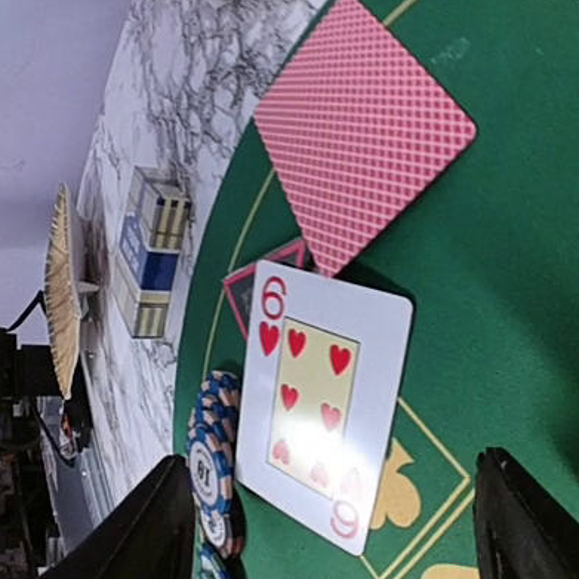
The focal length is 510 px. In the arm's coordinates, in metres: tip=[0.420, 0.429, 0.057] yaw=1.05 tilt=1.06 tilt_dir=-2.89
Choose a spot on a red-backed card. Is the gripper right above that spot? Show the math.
Red-backed card: pixel (360, 128)
Where the gripper would land: (460, 449)
Offset right in the image ~ -0.028 m
Offset up in the image ~ 0.092 m
Image right, in the arm's axes = (cos(yaw), sin(yaw)) = (cos(1.05), sin(1.05)) = (0.498, 0.867)
Image up, in the arm's axes = (-sin(yaw), cos(yaw)) = (-0.867, 0.498)
Move = offset right * image right + offset up * image up = -0.028 * (0.498, 0.867) + 0.092 * (-0.867, 0.498) = (-0.094, 0.022) m
Target = tip + move = (0.420, 0.429) + (-0.094, 0.022) = (0.326, 0.451) m
Length of the move = sqrt((-0.094)**2 + 0.022**2) = 0.097 m
Lined up (within 0.02 m)? 0.097 >= 0.02, so no
